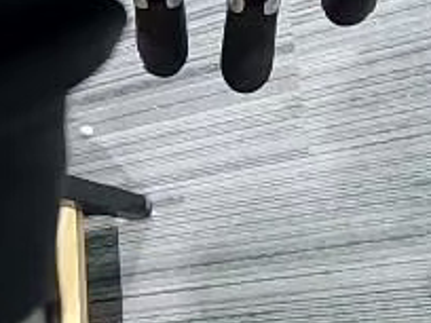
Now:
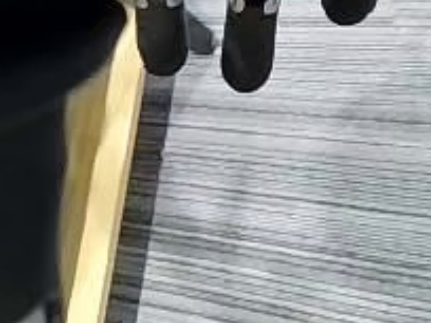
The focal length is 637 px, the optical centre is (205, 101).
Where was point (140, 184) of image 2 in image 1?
out of view
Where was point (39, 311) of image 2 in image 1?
on the gripper
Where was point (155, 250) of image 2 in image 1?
out of view
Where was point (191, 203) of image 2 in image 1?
out of view
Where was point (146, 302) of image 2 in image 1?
out of view
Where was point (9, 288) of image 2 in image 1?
on the gripper
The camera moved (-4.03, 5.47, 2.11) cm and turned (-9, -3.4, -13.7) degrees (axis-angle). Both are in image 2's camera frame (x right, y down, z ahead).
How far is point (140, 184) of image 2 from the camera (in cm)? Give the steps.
Same point in image 1: out of view, so can't triangulate
Depth by eye ≈ 69.1 cm
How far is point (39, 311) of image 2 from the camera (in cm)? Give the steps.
Same point in image 1: it moves with the camera, so can't triangulate
Depth by eye ≈ 6.2 cm
